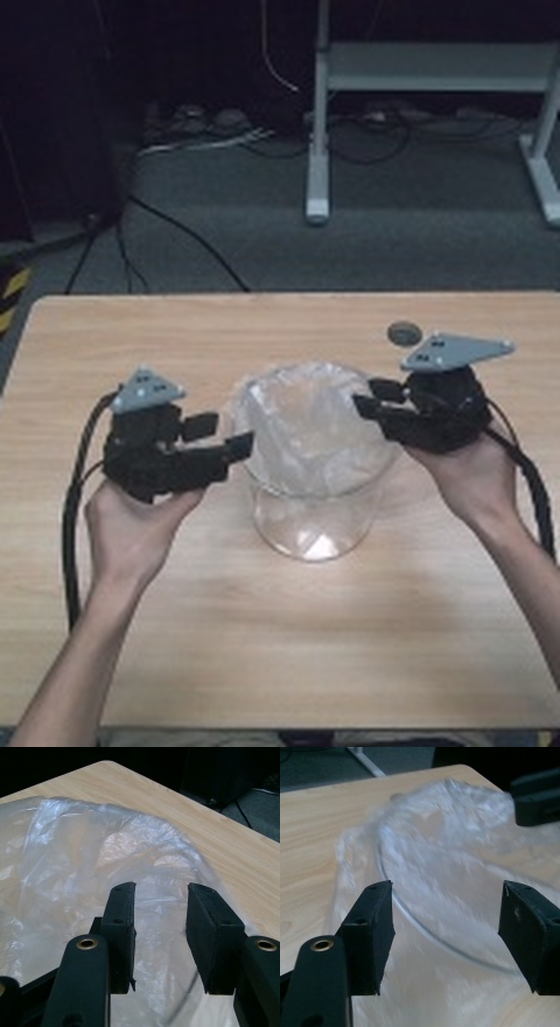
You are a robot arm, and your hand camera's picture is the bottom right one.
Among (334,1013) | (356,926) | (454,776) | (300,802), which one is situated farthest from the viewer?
(454,776)

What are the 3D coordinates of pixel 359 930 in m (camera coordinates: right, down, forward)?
(-0.017, 0.012, 0.070)

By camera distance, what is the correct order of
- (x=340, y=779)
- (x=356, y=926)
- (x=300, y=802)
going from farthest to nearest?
(x=340, y=779)
(x=300, y=802)
(x=356, y=926)

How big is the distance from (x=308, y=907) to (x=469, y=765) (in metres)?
1.151

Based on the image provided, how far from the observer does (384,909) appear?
86 millimetres

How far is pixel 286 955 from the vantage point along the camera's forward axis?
0.254 metres

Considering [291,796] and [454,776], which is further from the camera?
[454,776]

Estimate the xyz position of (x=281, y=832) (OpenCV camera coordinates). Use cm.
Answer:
(-19.4, -7.6, 35.7)

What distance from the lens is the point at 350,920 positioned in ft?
0.237

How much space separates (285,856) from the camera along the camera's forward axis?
0.332 metres

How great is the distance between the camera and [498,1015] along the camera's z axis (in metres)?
0.259

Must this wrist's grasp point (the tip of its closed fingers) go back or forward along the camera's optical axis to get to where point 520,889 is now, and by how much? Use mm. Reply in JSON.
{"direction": "back", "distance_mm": 22}

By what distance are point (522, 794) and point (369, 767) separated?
1.797 m

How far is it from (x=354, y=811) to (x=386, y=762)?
1.742 m

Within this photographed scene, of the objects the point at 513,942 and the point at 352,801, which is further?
the point at 352,801

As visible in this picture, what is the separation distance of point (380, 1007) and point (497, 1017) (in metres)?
0.120

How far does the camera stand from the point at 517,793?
21.3cm

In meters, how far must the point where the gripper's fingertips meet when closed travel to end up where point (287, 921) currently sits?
0.227

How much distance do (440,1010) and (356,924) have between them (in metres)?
0.217

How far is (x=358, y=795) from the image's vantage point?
17.77 inches

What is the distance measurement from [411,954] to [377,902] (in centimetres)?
18.9

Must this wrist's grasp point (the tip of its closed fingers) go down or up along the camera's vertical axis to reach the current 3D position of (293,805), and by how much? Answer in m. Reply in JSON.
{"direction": "up", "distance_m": 0.135}

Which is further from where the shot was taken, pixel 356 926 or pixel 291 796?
pixel 291 796

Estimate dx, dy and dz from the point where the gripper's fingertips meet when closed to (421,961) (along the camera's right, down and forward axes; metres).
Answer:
(-0.009, 0.069, 0.148)

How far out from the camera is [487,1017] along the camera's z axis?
0.255 metres

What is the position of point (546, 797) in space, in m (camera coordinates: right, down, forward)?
(0.089, -0.063, 0.176)

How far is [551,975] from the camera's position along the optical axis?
0.236 feet
